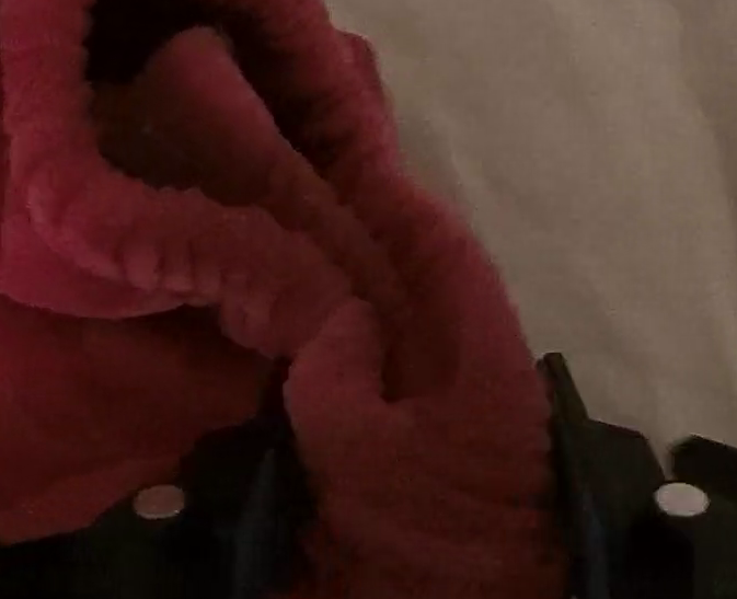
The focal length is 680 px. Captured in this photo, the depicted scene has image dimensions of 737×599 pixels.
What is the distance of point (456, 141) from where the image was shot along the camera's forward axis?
9.74 inches

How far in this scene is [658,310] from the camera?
24.9cm

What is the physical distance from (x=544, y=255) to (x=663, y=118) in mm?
92

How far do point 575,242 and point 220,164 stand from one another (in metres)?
0.180

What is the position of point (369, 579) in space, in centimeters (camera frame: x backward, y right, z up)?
(-8.9, 0.0, -4.0)

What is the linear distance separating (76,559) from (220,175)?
2.35 inches

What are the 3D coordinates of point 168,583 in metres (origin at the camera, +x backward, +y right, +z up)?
(-0.071, -0.024, -0.034)

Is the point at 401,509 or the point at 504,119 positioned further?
the point at 504,119

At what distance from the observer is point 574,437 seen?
0.302 feet

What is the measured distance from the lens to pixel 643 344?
246 millimetres

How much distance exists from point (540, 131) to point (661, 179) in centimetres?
5.8

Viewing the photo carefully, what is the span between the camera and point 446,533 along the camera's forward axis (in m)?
0.090

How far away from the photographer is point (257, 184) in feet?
0.332

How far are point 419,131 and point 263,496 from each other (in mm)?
187

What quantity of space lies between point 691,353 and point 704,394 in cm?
1.9

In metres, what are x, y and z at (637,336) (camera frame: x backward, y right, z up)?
(-0.246, 0.104, -0.017)

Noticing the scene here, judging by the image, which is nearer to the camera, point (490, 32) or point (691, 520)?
point (691, 520)

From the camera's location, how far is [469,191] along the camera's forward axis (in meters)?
0.244

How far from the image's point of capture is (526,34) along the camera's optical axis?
0.869 feet

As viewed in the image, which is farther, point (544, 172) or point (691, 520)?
point (544, 172)

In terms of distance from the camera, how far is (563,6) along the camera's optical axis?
0.897 feet
